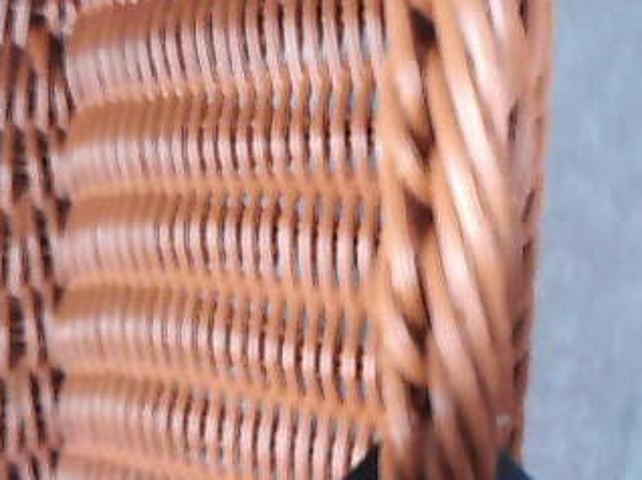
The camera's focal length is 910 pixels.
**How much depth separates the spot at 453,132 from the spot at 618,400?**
7.8 in

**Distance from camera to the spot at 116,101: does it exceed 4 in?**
Yes

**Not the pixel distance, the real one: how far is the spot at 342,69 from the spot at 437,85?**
3.5 in

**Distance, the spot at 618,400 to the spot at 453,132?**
8.9 in

